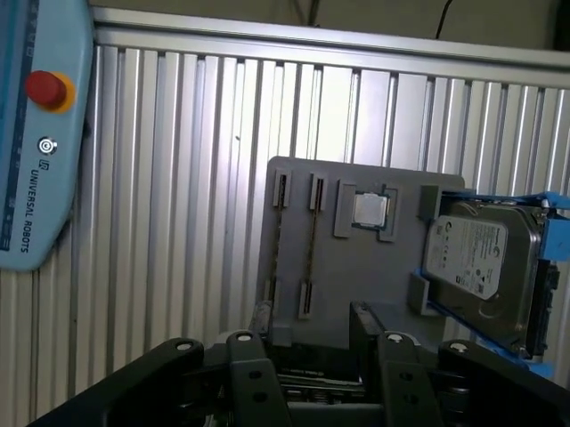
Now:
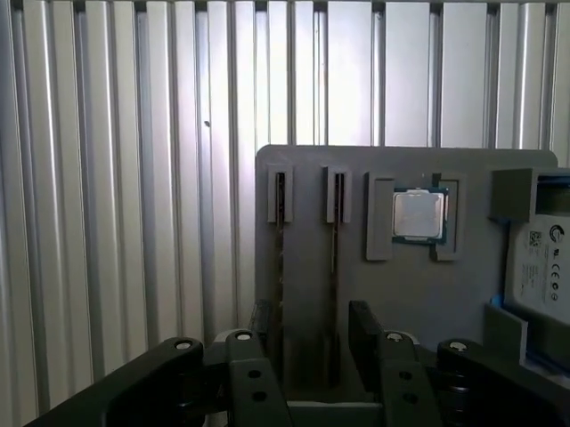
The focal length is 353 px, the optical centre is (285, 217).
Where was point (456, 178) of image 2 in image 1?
[396, 188]
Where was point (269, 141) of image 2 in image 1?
[277, 154]
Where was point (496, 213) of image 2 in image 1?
[421, 213]
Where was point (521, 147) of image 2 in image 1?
[443, 171]
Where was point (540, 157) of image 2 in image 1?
[452, 179]
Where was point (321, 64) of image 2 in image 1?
[316, 106]
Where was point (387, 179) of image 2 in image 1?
[351, 185]
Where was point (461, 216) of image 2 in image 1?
[397, 213]
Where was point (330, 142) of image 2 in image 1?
[317, 157]
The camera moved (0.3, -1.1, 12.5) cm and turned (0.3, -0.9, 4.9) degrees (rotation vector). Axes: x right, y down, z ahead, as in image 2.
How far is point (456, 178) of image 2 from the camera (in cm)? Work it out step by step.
In image 1: (396, 188)
Lens distortion: small
With the camera's turn undone = (396, 188) rotated by (-0.3, 0.9, -4.9) degrees = (399, 180)
Parallax in x = 399 - 456 = -57 px
Pixels from centre = 399 - 285 = 114 px
Depth = (focal length × move right - pixels from centre × move ahead) / parallax = (353 × 0.3 - 114 × 12.5) / (-57) = (105.9 - 1425) / (-57) = -1319.1 / (-57) = 23.1 cm
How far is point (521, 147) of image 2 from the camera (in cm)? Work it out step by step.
In image 1: (443, 171)
Lens distortion: small
With the camera's turn undone = (443, 171) rotated by (-0.3, 0.9, -4.9) degrees = (445, 159)
Parallax in x = 445 - 521 = -76 px
Pixels from centre = 445 - 285 = 160 px
Depth = (focal length × move right - pixels from centre × move ahead) / parallax = (353 × 0.3 - 160 × 12.5) / (-76) = (105.9 - 2000) / (-76) = -1894.1 / (-76) = 24.9 cm
